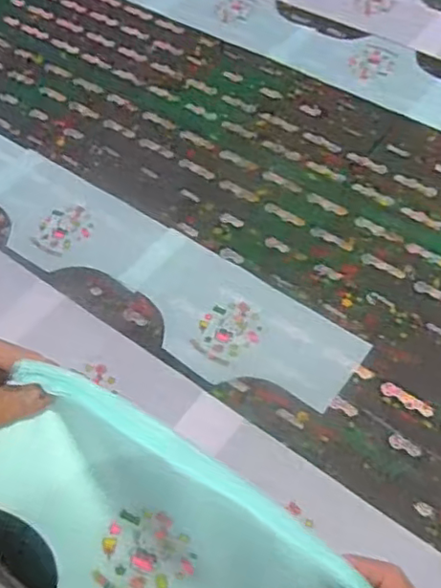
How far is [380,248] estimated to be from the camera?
0.815 meters

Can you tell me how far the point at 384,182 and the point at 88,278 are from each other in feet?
1.448

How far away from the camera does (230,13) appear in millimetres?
1156

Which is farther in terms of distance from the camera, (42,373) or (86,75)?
(86,75)

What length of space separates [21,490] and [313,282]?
46.8 centimetres

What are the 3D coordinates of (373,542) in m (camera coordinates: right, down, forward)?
(0.153, 0.249, 0.593)

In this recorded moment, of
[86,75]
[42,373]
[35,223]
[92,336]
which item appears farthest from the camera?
[86,75]

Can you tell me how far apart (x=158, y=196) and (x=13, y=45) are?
0.476m

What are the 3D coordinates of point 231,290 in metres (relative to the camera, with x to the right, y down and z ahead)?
(0.013, -0.004, 0.779)

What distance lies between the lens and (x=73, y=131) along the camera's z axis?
3.172 ft

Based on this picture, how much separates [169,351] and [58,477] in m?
0.298

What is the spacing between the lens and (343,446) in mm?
646

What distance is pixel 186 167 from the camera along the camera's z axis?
0.916 m

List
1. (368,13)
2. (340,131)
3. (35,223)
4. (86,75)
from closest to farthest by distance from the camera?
1. (35,223)
2. (340,131)
3. (86,75)
4. (368,13)

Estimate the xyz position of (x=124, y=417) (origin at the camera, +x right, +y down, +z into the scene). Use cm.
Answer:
(-7.0, 9.0, 43.1)

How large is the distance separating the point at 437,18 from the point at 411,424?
32.19 inches

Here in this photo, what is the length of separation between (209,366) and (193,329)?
2.18 inches

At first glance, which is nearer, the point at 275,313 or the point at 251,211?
the point at 275,313

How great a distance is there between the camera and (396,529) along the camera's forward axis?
599 mm

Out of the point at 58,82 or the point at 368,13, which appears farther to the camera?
the point at 368,13

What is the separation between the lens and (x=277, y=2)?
3.924 feet

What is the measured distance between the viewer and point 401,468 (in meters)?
0.633

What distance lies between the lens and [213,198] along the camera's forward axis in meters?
0.877
